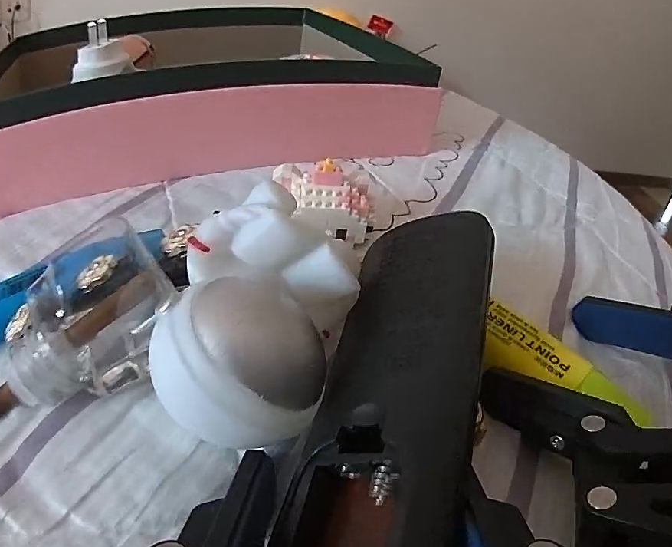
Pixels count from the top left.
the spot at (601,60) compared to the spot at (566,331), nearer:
spot at (566,331)
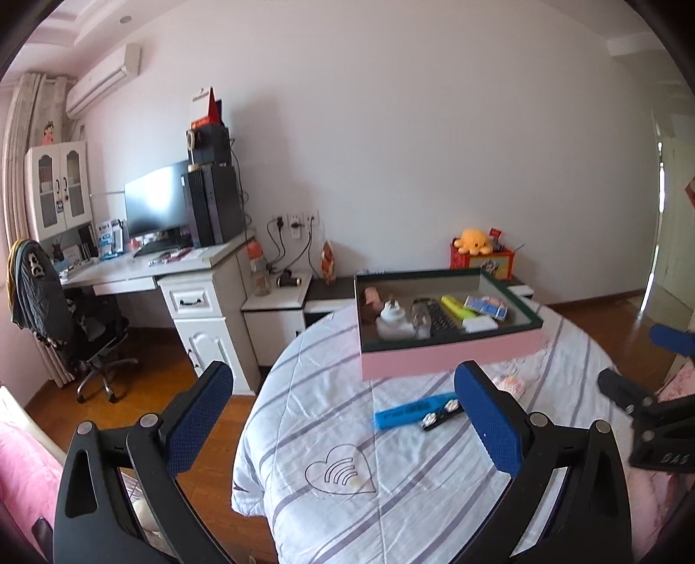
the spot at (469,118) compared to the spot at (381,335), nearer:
spot at (381,335)
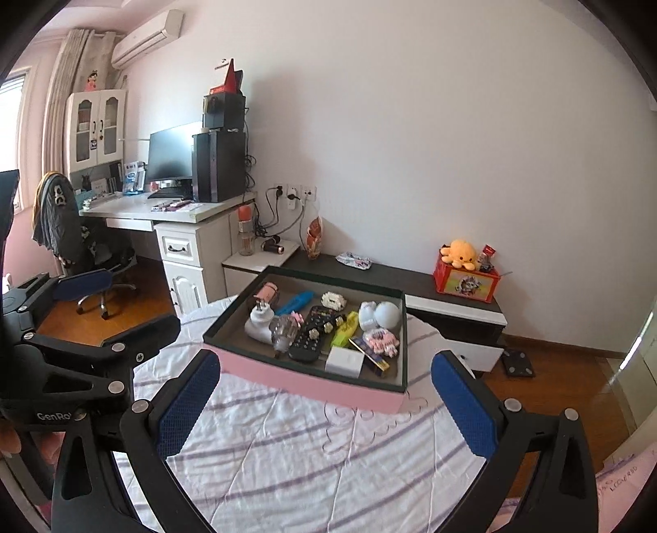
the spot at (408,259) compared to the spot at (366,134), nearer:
spot at (366,134)
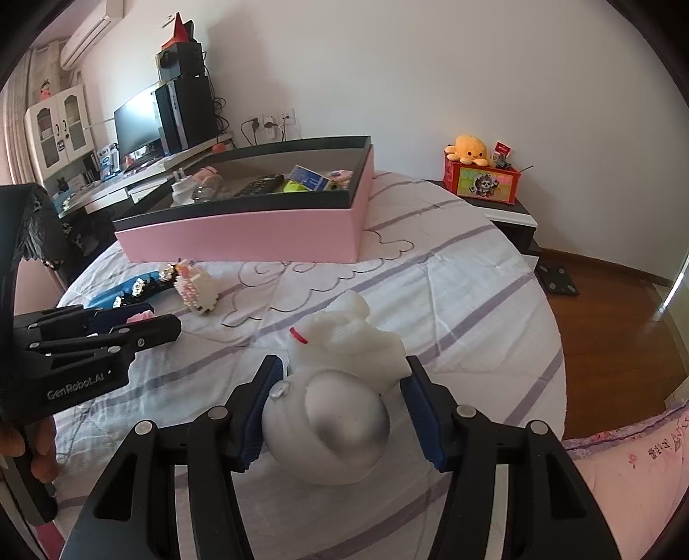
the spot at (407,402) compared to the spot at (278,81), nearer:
spot at (407,402)
